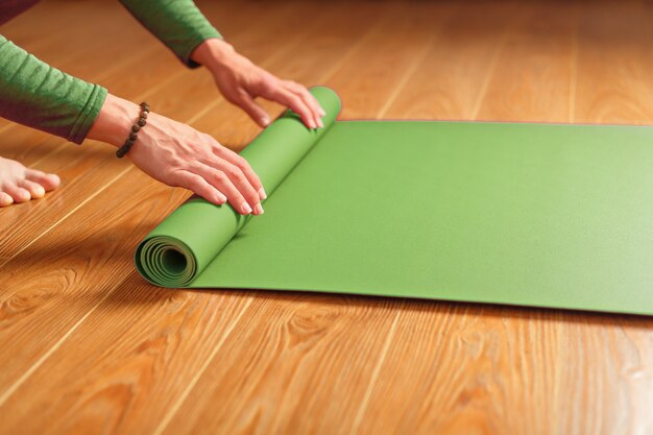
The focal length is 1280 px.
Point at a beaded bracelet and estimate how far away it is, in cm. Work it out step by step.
Pixel: (135, 130)
Edge pixels: (120, 158), (148, 104)
Size in pixels = sqrt((148 - 120)**2 + (158 - 104)**2) = 61 px
Real size ~ 6.2 cm
Depth = focal length * real size / size in pixels = 1280 * 6.2 / 61 = 130.1 cm
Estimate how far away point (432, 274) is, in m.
1.247
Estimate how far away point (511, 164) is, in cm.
148.8
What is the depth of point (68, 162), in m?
1.622
